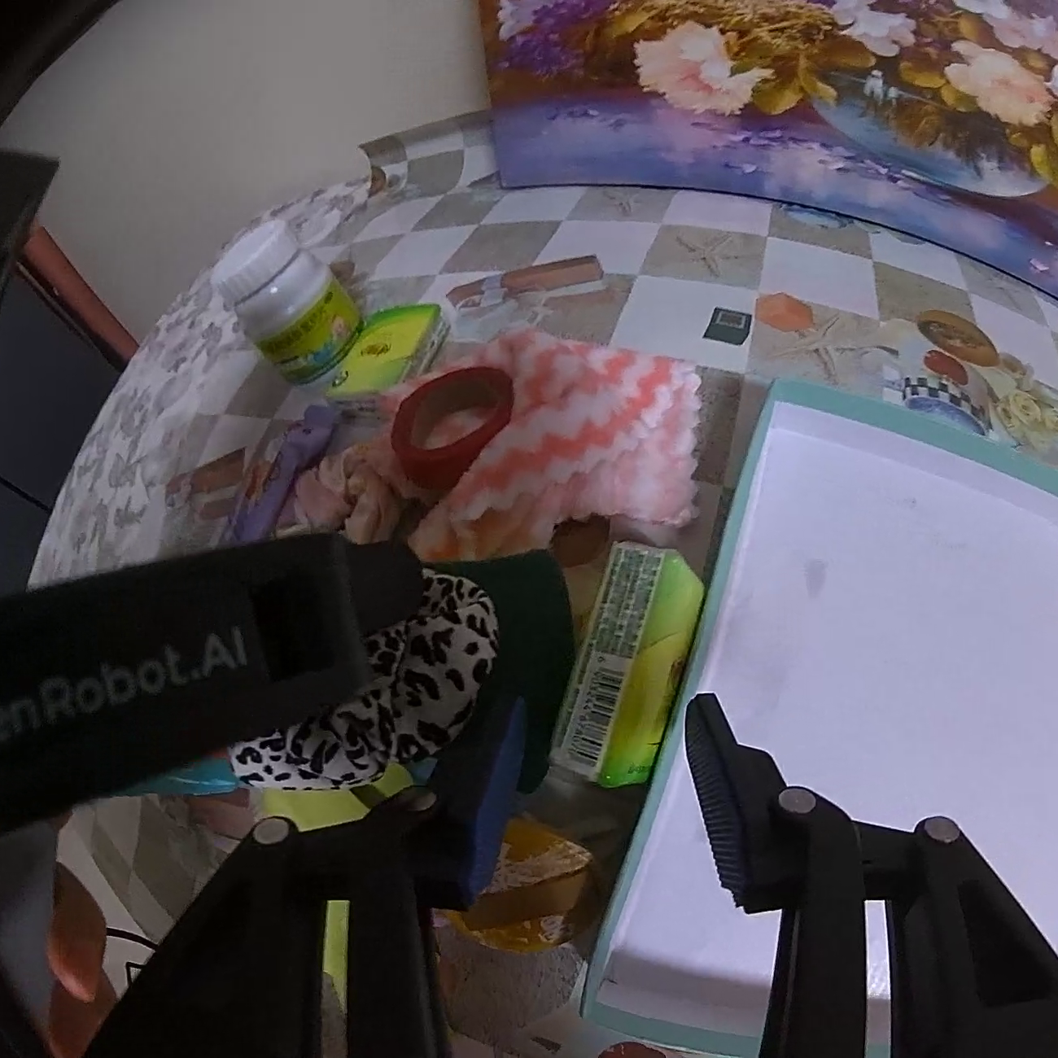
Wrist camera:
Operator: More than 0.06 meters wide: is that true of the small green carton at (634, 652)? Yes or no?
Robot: No
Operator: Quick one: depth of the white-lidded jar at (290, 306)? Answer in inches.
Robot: 7.6 inches.
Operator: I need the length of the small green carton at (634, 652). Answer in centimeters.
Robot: I'd say 6.4 centimeters.
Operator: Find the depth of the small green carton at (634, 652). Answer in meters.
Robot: It's about 0.128 meters away.
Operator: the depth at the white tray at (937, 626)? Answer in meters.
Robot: I'd say 0.158 meters.
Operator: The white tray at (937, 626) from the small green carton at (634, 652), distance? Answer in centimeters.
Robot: 12.3 centimeters
